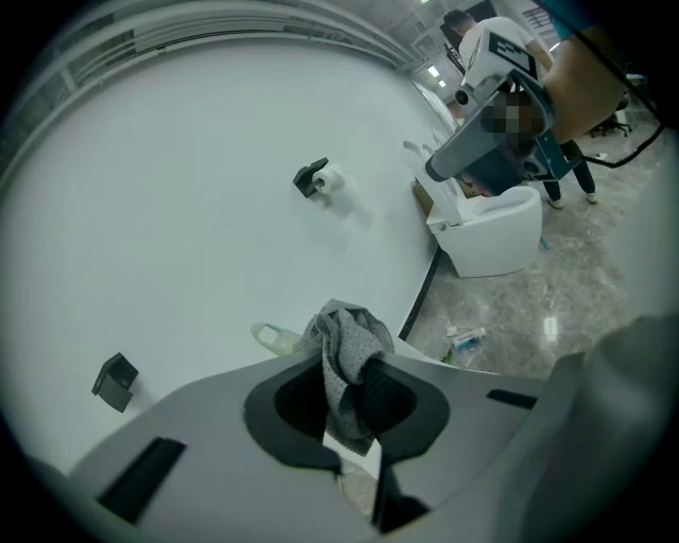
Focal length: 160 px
Of the spot at [448, 334] and the spot at [250, 292], the camera is closer to the spot at [250, 292].
The vector from the spot at [375, 292] to the spot at [297, 160] has a length of 0.775m.
The 3D distance between the spot at [448, 334] and the spot at [459, 228] comes to 0.610m.
The distance from the camera to the spot at [440, 187] is 0.725m.
The spot at [440, 187] and the spot at [465, 194] sit about 0.403m from each other.
